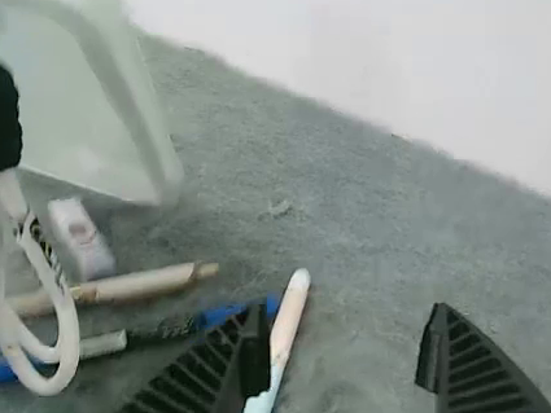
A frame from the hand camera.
checking depth order, the point at (376,189) or the point at (144,325) nearer the camera?
a) the point at (376,189)
b) the point at (144,325)

b

Need depth of the point at (278,339) from the camera.
a) 29.7cm
b) 101.5cm
c) 54.9cm
d) 16.1cm

a

Which is further into the scene, the point at (427,11) or the point at (517,337)?
a) the point at (517,337)
b) the point at (427,11)

b

Give me the range from the camera to the point at (97,288).
a) 15.0cm
b) 45.0cm
c) 21.7cm
d) 31.2cm

d

So how far away from us is the point at (353,135) in this picture?
a) 10.9cm
b) 48.4cm
c) 22.9cm
d) 5.2cm

b

What is the distance between the point at (353,135) and the point at (144,325), measured point to point?
a) 25.5cm
b) 2.7cm
c) 5.7cm
d) 12.0cm

a

